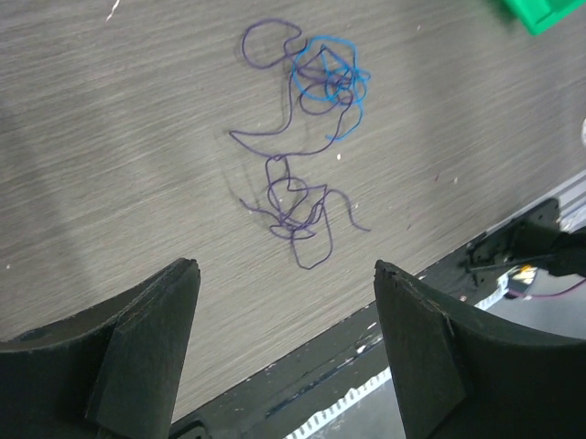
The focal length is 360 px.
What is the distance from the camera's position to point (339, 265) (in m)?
0.420

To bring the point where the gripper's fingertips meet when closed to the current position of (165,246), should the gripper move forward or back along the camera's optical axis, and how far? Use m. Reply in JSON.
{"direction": "forward", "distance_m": 0.181}

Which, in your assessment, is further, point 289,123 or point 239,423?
point 239,423

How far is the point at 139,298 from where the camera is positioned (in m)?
0.097

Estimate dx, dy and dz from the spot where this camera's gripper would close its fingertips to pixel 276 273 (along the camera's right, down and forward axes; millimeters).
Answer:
(-15, 38, 237)

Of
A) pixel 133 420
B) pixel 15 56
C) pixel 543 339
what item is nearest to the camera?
pixel 543 339

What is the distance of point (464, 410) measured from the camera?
7.3 centimetres

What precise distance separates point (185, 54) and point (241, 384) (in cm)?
33.7

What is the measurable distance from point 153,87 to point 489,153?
431 mm

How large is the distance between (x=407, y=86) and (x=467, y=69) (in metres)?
0.098

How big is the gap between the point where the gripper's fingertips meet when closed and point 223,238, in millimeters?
214

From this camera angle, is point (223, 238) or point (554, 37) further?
point (554, 37)

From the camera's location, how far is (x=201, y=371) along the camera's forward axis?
0.372 meters

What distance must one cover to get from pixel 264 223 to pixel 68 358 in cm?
30.8

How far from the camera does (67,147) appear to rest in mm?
281

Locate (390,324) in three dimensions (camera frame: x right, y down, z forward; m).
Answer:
(0.033, 0.036, 0.124)

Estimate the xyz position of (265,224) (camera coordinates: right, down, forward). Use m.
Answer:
(-0.029, 0.003, 0.368)

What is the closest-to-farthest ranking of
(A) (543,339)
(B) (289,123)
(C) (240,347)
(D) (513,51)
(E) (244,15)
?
(A) (543,339) < (E) (244,15) < (B) (289,123) < (C) (240,347) < (D) (513,51)

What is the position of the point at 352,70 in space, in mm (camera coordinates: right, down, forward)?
(62, -157, 374)

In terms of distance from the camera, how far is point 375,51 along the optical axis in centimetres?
38.2

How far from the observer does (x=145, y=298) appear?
0.098m

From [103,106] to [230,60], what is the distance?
4.51 inches

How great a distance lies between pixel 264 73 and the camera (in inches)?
13.22

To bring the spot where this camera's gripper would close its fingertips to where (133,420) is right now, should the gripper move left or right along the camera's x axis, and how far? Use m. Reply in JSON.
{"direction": "left", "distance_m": 0.036}

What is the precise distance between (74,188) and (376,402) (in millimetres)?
450

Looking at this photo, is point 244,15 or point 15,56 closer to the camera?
point 15,56

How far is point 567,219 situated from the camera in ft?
1.985
